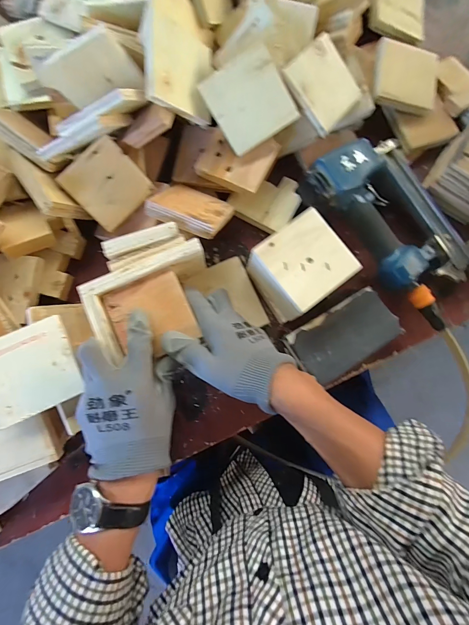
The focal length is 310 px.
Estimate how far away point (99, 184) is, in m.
0.380
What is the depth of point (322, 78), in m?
0.397
